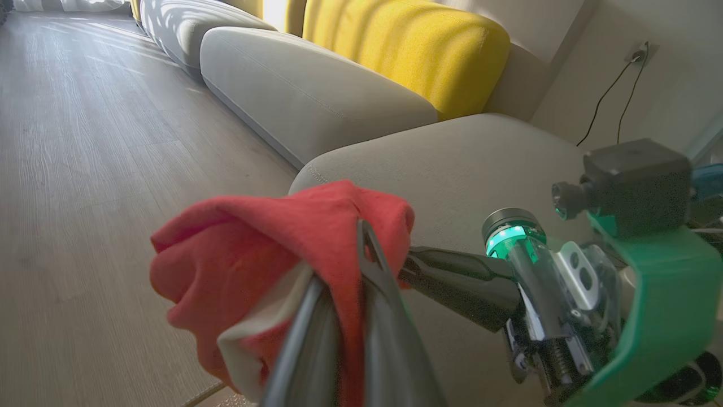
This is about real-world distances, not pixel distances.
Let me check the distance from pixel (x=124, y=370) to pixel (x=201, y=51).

1.354 metres

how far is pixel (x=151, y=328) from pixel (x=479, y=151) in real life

0.835 metres

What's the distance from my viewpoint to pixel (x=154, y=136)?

1.052 metres

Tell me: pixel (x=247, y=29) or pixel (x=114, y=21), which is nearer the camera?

pixel (x=247, y=29)

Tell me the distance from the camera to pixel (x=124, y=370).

0.474 metres

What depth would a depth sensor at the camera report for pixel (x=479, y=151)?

0.696 metres

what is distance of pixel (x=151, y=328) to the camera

0.538 metres

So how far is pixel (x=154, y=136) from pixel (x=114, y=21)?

2.126 metres

